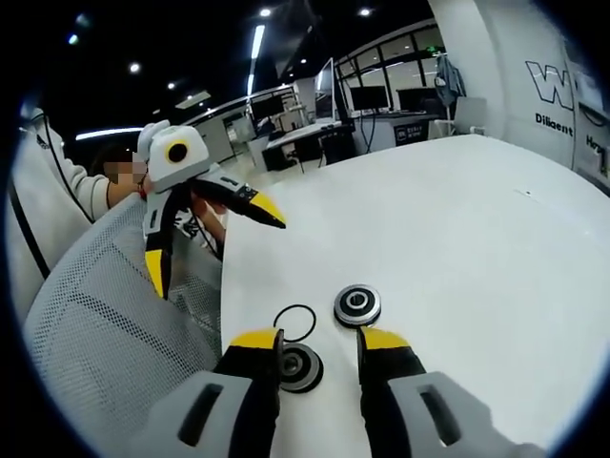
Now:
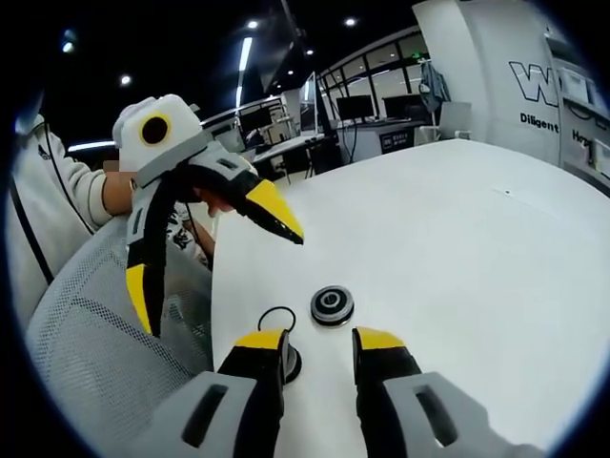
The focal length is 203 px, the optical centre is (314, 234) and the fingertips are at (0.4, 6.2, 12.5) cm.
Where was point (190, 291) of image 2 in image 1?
[199, 282]
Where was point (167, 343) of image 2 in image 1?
[170, 339]
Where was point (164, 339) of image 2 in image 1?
[169, 333]
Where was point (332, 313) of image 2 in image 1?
[358, 315]
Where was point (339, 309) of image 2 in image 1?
[367, 311]
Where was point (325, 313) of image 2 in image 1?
[350, 315]
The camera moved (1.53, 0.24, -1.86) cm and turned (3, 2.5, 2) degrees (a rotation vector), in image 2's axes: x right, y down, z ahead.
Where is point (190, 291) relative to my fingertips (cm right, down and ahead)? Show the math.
Match in image 1: (199, 282)
Lens distortion: too large to triangulate
Estimated depth: about 26.8 cm
Right of the camera: about -19.7 cm
Down from the camera: about 9.0 cm
From the fingertips = (right, down, depth) - fingertips = (-19.7, 9.0, 26.8) - (0.4, 6.2, 12.5) = (-20.1, 2.8, 14.3) cm
Between the fingers? no
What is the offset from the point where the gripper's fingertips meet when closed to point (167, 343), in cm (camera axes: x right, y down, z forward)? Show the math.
Match in image 1: (170, 339)
Lens distortion: too large to triangulate
Estimated depth: about 17.6 cm
Right of the camera: about -18.5 cm
Down from the camera: about 13.7 cm
From the fingertips = (right, down, depth) - fingertips = (-18.5, 13.7, 17.6) - (0.4, 6.2, 12.5) = (-18.9, 7.5, 5.1) cm
Between the fingers? no
